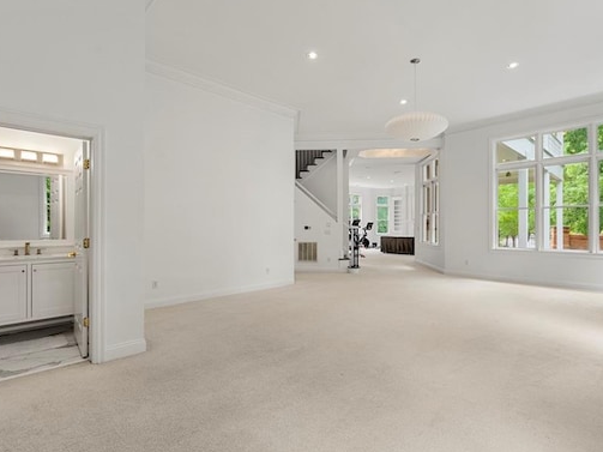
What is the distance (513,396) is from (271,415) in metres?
1.70

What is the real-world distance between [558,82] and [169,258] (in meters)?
6.79

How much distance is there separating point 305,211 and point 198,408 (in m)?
6.97

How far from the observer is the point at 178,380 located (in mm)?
2572

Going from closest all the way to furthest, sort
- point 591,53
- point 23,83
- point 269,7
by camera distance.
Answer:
point 23,83
point 269,7
point 591,53

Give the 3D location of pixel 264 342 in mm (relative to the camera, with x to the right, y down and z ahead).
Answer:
(-379, 1200, 3413)

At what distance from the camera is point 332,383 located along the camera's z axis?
98.9 inches

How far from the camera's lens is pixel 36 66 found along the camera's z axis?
262cm

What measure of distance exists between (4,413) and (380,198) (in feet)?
61.0

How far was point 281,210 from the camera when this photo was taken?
6.58m

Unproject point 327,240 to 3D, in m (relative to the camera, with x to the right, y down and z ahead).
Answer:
(0.72, 0.38, 8.80)

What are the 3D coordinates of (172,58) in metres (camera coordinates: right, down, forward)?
(-1.78, -2.32, 4.55)

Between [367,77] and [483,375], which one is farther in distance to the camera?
[367,77]

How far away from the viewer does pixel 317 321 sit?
4.13 m

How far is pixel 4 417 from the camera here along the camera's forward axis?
2.08 meters

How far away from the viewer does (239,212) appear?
585 centimetres

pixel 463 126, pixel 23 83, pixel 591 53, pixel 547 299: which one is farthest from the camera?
pixel 463 126

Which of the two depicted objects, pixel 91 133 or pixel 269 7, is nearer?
pixel 91 133

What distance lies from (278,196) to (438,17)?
3939 mm

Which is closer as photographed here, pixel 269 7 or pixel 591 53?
pixel 269 7

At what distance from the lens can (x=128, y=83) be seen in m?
3.10

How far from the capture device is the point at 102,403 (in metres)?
2.24

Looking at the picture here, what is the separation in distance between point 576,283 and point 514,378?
511cm
